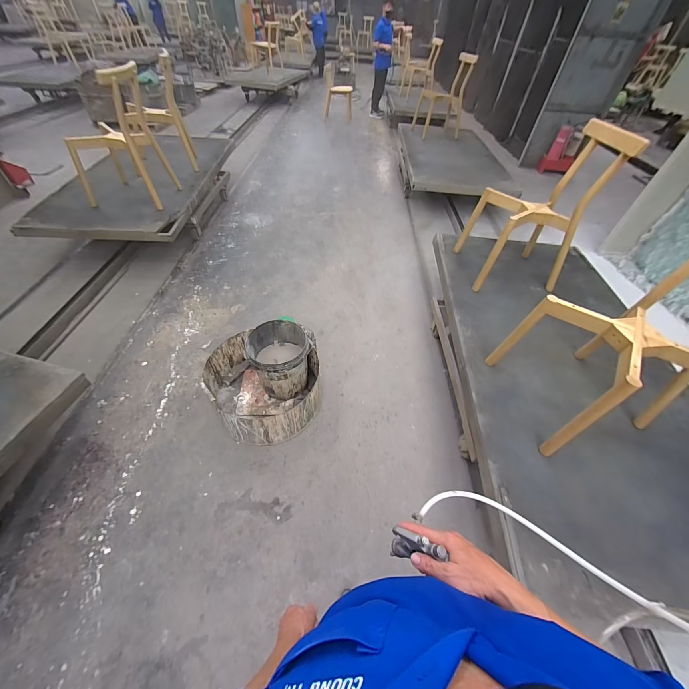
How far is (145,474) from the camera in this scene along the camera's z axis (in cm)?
139.5

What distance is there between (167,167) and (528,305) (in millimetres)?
2629

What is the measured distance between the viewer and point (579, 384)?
1.347 meters

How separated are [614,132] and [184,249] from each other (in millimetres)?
2762

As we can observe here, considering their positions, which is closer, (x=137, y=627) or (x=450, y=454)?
(x=137, y=627)

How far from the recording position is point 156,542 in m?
1.216

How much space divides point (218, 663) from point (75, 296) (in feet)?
7.387

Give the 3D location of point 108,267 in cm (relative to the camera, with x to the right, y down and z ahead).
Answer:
(-180.1, -59.0, 227.3)

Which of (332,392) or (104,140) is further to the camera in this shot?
(104,140)

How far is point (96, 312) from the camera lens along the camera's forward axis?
198.0 cm

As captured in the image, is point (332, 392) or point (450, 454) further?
point (332, 392)

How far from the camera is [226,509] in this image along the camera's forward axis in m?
1.305

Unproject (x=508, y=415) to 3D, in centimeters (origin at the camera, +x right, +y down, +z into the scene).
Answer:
(65.5, 28.1, 118.6)

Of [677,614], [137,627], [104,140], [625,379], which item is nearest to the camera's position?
[677,614]

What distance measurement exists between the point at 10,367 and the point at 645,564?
2381 mm

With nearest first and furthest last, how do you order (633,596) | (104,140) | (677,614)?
(677,614), (633,596), (104,140)

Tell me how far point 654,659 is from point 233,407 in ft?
6.127

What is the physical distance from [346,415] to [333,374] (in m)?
0.276

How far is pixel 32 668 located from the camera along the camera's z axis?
967 millimetres

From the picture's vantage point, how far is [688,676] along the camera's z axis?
40.00 inches

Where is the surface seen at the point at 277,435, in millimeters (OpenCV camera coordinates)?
(-331, 446, 1462)

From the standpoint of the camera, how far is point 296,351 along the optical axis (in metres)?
1.628

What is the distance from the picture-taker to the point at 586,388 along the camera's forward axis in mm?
1310
